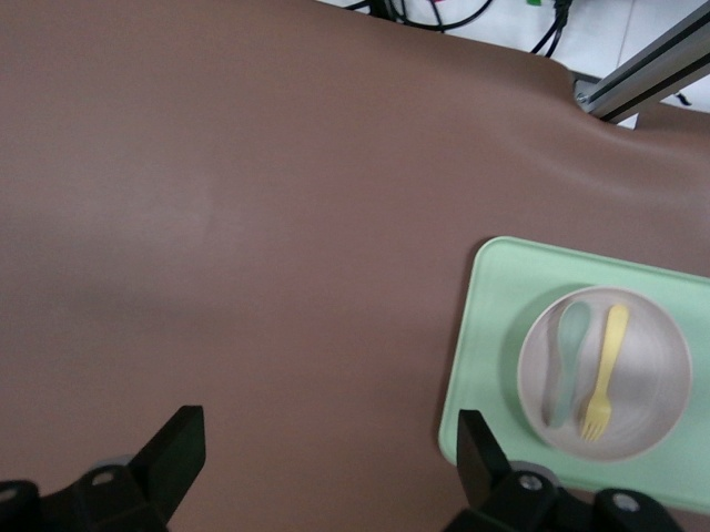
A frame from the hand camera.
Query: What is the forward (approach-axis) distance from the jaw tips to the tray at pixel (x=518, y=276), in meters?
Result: Approx. 0.329m.
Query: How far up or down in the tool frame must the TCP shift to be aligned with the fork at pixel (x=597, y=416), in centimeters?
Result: Down by 12.3cm.
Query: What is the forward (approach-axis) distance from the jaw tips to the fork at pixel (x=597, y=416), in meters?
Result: Approx. 0.292m.
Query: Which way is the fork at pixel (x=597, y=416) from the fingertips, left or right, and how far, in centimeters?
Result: Right by 27.1cm.
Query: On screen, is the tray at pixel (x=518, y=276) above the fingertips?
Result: Yes.
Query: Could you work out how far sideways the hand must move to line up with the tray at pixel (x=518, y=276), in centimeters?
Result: Right by 19.2cm.
